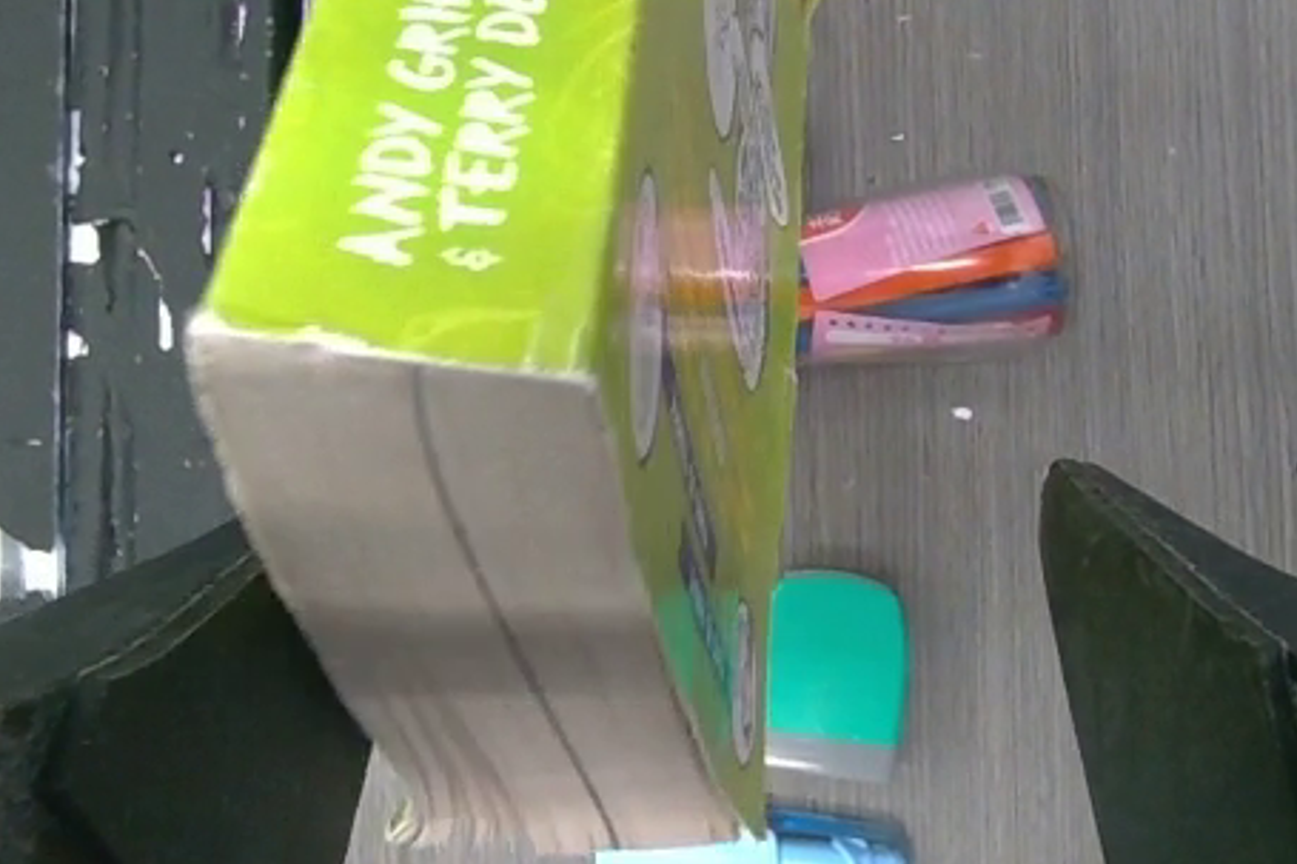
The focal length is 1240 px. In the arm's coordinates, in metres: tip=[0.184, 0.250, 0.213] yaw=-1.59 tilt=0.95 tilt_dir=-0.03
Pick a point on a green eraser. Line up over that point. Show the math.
Green eraser: pixel (833, 665)
Going straight down, the gripper lands at: (719, 482)
Gap right in the picture ≈ 0.028 m
Gap up in the picture ≈ -0.056 m
Picture right, in the arm's axes = (cos(yaw), sin(yaw)) = (cos(-1.59), sin(-1.59)) = (-0.019, -1.000)
Picture up, in the arm's axes = (-sin(yaw), cos(yaw)) = (1.000, -0.019)
Move = gap right × picture right + gap up × picture up = 0.028 × (-0.019, -1.000) + (-0.056) × (1.000, -0.019) = (-0.057, -0.027) m
Goal = tip + move = (0.184, 0.250) + (-0.057, -0.027) = (0.127, 0.223) m
Length of the move = √((-0.057)² + (-0.027)²) = 0.063 m
Already lined up (within 0.02 m)? 0.063 ≥ 0.02, so no
